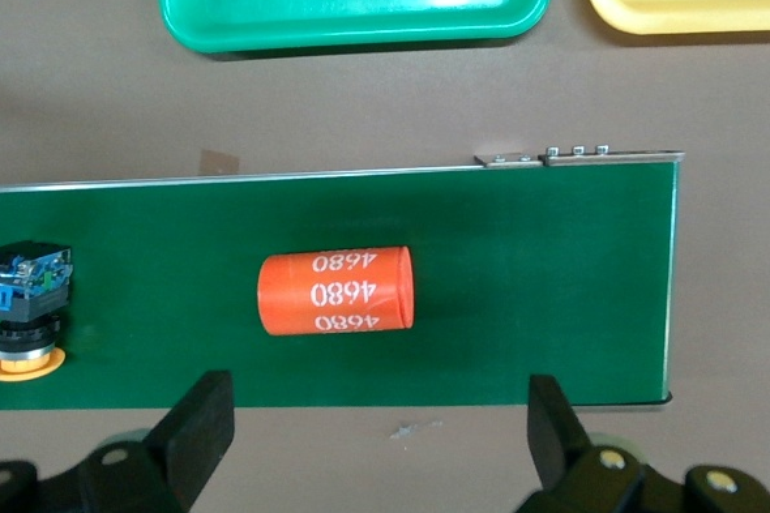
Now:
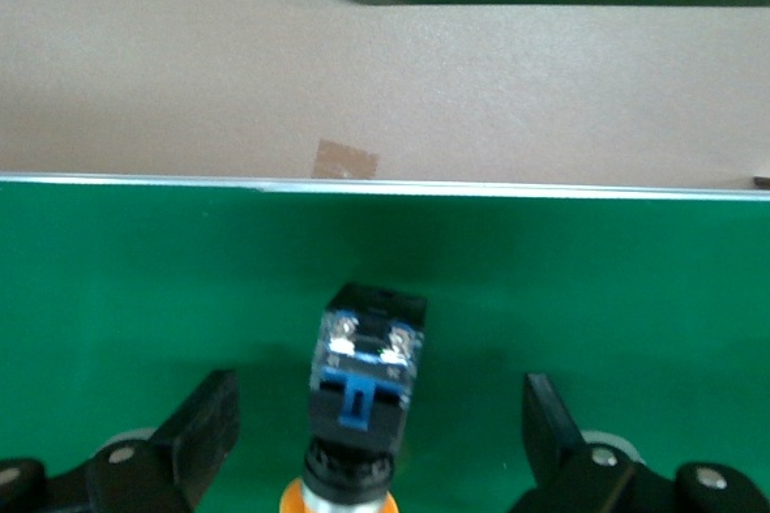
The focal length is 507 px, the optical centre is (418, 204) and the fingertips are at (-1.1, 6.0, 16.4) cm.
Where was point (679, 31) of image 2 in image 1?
[420, 68]
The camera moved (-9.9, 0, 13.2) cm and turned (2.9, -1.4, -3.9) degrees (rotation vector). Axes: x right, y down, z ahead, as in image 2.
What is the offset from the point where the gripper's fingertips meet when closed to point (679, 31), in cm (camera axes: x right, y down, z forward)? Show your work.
In image 1: (420, 68)
Lens distortion: small
Corrected for the turn = (420, 68) rotated by (-2.9, 1.4, 3.9) degrees = (441, 96)
Shift in x = 441 − 679 = -238 px
Pixels from centre = 441 − 418 = 23 px
Depth = (focal length × move right − pixels from centre × move ahead) / shift = (507 × (-9.9) − 23 × 13.2) / (-238) = (-5019.3 − 303.6) / (-238) = -5322.9 / (-238) = 22.4 cm
Right of the camera ≈ 11.7 cm
Down from the camera ≈ -7.7 cm
From the fingertips = (right, down, depth) − fingertips = (11.7, -7.7, 22.4) − (-1.1, 6.0, 16.4) = (12.8, -13.7, 6.0) cm
Is that point where the fingertips would close? no
